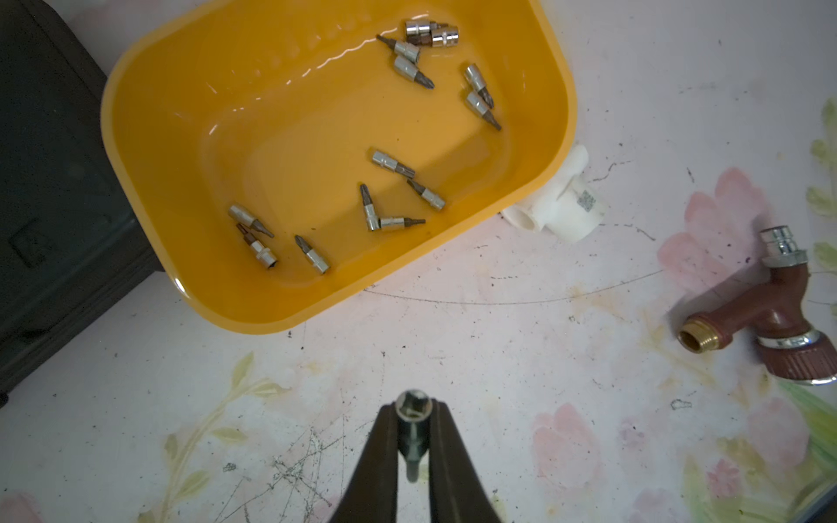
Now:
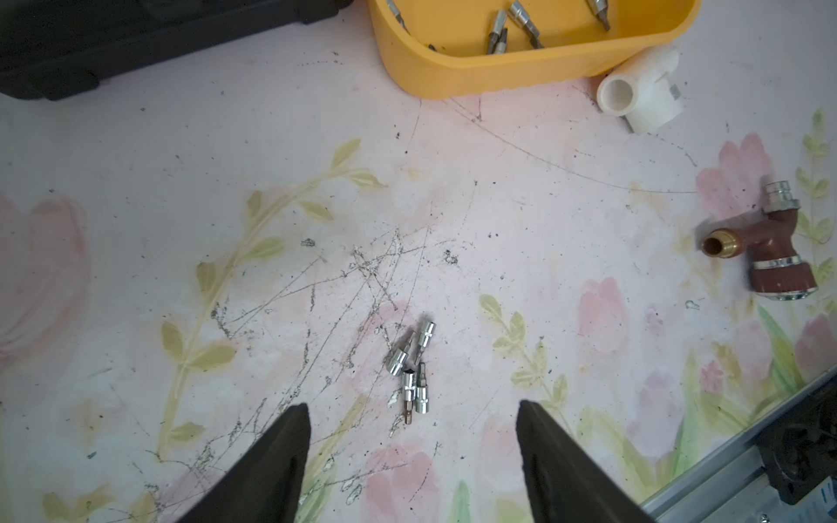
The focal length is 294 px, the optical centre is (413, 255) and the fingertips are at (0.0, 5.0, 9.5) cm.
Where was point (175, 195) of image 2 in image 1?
[102, 462]
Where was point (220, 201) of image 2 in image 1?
[141, 454]
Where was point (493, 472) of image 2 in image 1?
out of view
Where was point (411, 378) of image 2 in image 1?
out of view
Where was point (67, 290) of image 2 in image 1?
out of view
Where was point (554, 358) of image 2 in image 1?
[515, 509]
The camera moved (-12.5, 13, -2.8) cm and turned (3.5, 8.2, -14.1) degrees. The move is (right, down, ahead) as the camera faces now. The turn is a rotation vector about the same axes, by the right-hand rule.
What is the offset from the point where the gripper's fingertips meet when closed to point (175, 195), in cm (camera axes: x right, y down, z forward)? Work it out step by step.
In image 1: (102, 462)
Lens distortion: small
Corrected for the turn = (102, 462) rotated by (-3.5, -8.2, 14.1) degrees = (-81, 427)
Disparity in x = -81 - 175 = -256 px
Pixels from centre = -81 - 413 = -494 px
Depth = (focal length × move right - pixels from centre × move ahead) / disparity = (294 × (-12.5) - (-494) × (-2.8)) / (-256) = (-3675 - 1383.2) / (-256) = -5058.2 / (-256) = 19.8 cm
Right of the camera ≈ -16.0 cm
Down from the camera ≈ -3.8 cm
From the fingertips = (right, down, depth) - fingertips = (-16.0, -3.8, 19.8) - (0.0, 5.0, 9.5) = (-16.0, -8.8, 10.3) cm
If I closed now, would that point be between the fingertips? no
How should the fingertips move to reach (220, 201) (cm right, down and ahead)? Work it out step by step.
In image 1: (141, 454)
Lens distortion: small
Corrected for the turn = (141, 454) rotated by (-3.5, -8.2, 14.1) degrees = (-21, 425)
Disparity in x = -21 - 220 = -241 px
Pixels from centre = -21 - 413 = -434 px
Depth = (focal length × move right - pixels from centre × move ahead) / disparity = (294 × (-12.5) - (-434) × (-2.8)) / (-241) = (-3675 - 1215.2) / (-241) = -4890.2 / (-241) = 20.3 cm
Right of the camera ≈ -13.3 cm
Down from the camera ≈ -3.5 cm
From the fingertips = (right, down, depth) - fingertips = (-13.3, -3.5, 20.3) - (0.0, 5.0, 9.5) = (-13.3, -8.5, 10.8) cm
If I closed now, would that point be between the fingertips? no
